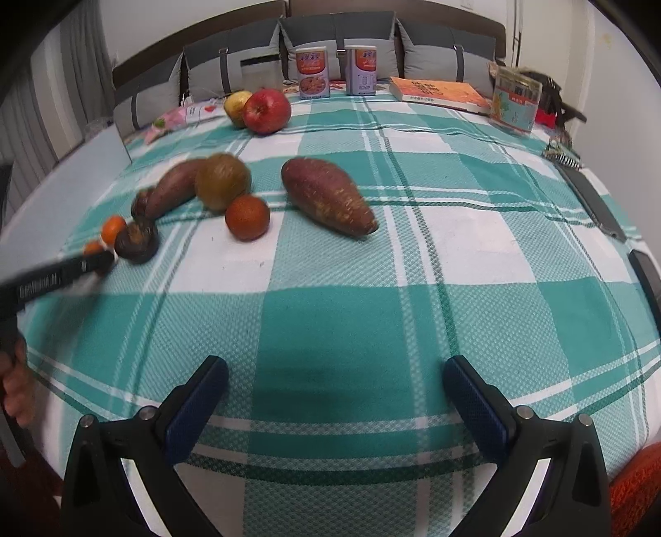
Moving straight at a fixed speed, which of the red apple at [267, 110] or the sweet potato at [320, 187] would take the camera more seconds to touch?
[A] the sweet potato
[B] the red apple
B
Which would need the smaller protective sleeve, the red apple at [267, 110] or the small orange at [248, 215]?
[A] the small orange
[B] the red apple
A
If the sweet potato at [320, 187] and the red apple at [267, 110] were towed in a line straight toward the camera, would the sweet potato at [320, 187] be in front?
[A] yes
[B] no
A
